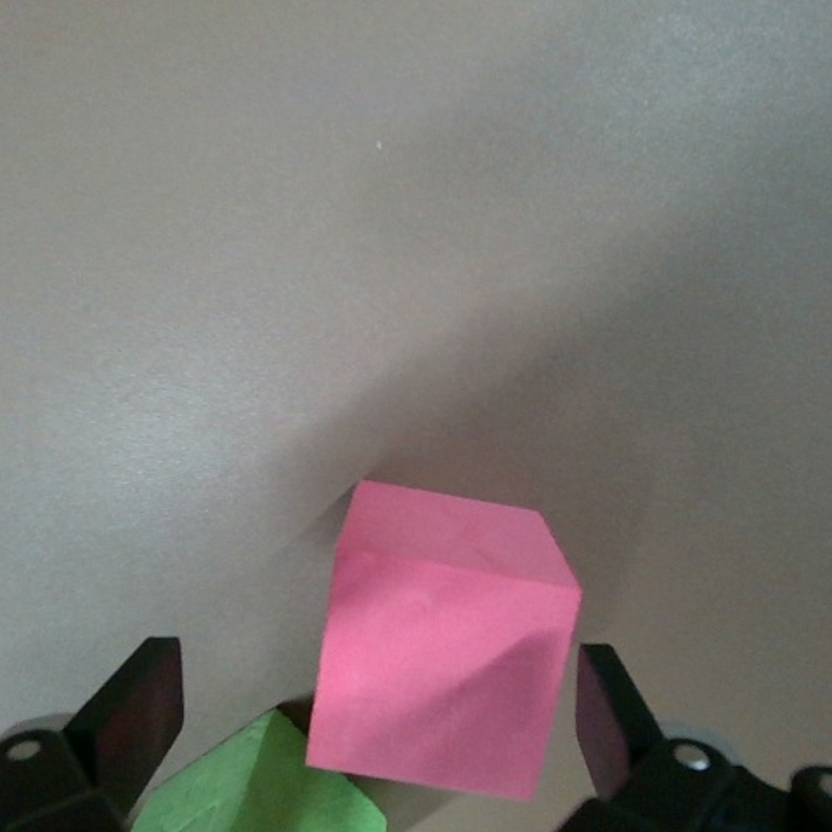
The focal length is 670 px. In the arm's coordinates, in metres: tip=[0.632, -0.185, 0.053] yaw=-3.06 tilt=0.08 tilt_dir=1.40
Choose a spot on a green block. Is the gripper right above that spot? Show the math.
Green block: pixel (252, 789)
Where the gripper would land: (381, 675)
Error right in the image ≈ -0.041 m
Error up in the image ≈ -0.052 m
Image right, in the arm's axes = (cos(yaw), sin(yaw)) = (cos(-3.06), sin(-3.06)) = (-0.997, -0.082)
Image up, in the arm's axes = (-sin(yaw), cos(yaw)) = (0.082, -0.997)
Move = error right × image right + error up × image up = -0.041 × (-0.997, -0.082) + (-0.052) × (0.082, -0.997) = (0.037, 0.055) m
Goal = tip + move = (0.632, -0.185) + (0.037, 0.055) = (0.669, -0.130) m
Length of the move = √(0.037² + 0.055²) = 0.066 m
Lined up (within 0.02 m)? 0.066 ≥ 0.02, so no
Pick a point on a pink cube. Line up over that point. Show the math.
Pink cube: pixel (442, 647)
Where the gripper would land: (381, 675)
Error right in the image ≈ 0.016 m
Error up in the image ≈ 0.007 m
Image right, in the arm's axes = (cos(yaw), sin(yaw)) = (cos(-3.06), sin(-3.06)) = (-0.997, -0.082)
Image up, in the arm's axes = (-sin(yaw), cos(yaw)) = (0.082, -0.997)
Move = error right × image right + error up × image up = 0.016 × (-0.997, -0.082) + 0.007 × (0.082, -0.997) = (-0.015, -0.008) m
Goal = tip + move = (0.632, -0.185) + (-0.015, -0.008) = (0.617, -0.193) m
Length of the move = √((-0.015)² + (-0.008)²) = 0.017 m
Lined up before moving (within 0.02 m)? 0.017 < 0.02, so yes
